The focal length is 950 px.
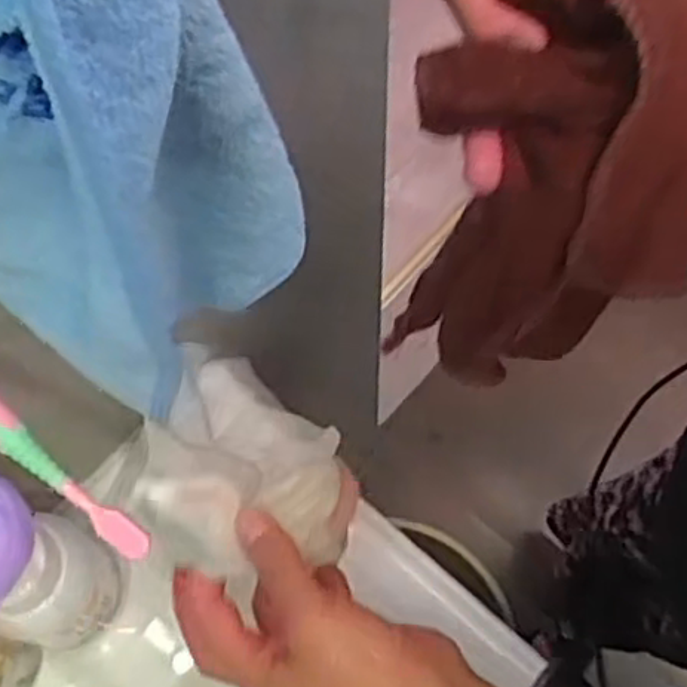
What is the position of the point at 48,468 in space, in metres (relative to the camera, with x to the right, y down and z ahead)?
(-0.104, 0.044, 0.334)

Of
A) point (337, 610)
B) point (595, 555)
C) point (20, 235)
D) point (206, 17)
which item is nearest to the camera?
point (206, 17)

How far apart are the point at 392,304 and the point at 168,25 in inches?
51.90

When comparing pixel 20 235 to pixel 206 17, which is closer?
pixel 206 17

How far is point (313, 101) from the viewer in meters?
0.54

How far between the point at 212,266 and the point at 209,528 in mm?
133

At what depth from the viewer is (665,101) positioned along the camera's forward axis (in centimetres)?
30.1

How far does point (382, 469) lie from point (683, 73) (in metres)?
1.16

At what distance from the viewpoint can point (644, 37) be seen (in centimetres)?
28.0

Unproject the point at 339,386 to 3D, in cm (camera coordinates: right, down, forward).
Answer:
(-0.6, 6.1, 135.9)

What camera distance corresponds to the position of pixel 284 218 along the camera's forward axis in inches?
13.76

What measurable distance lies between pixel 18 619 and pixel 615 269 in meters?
0.37

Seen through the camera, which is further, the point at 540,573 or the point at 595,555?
the point at 540,573

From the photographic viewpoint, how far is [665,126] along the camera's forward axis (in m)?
0.31

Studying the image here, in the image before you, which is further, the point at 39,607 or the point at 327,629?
the point at 39,607

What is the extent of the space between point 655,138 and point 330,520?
24.2 centimetres

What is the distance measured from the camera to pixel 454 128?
312 mm

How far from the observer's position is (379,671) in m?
0.40

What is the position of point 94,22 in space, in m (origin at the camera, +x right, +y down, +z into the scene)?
(-0.051, -0.065, 0.191)

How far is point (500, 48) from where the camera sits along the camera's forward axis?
0.31m

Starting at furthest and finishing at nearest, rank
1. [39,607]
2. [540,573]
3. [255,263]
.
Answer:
[540,573] → [39,607] → [255,263]

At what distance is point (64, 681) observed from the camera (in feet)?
1.94

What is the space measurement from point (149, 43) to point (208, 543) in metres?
0.28
